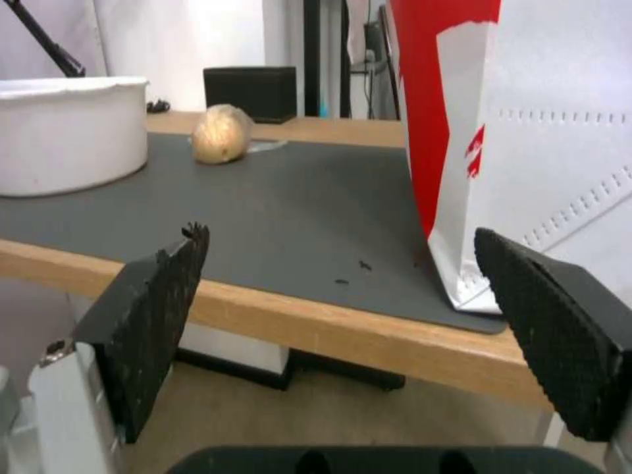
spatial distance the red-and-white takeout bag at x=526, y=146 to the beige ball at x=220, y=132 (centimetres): 40.7
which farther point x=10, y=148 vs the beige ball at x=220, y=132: beige ball at x=220, y=132
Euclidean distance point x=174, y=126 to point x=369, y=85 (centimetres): 140.1
